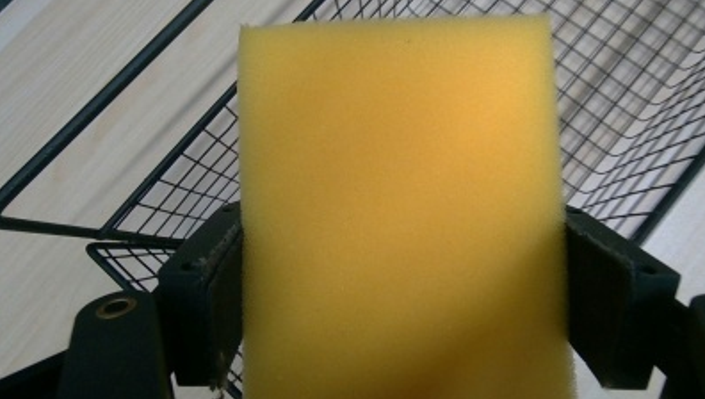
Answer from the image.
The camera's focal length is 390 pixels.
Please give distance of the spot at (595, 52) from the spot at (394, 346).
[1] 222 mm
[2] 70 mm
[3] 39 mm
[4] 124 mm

[1]

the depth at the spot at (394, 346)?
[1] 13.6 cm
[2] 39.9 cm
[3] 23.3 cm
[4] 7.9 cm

[4]

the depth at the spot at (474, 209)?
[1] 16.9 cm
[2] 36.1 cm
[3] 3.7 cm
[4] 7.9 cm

[4]

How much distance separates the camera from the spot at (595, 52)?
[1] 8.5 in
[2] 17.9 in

[1]

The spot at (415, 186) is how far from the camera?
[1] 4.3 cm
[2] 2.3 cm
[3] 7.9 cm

[3]

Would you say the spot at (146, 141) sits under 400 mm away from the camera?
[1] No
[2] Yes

[2]

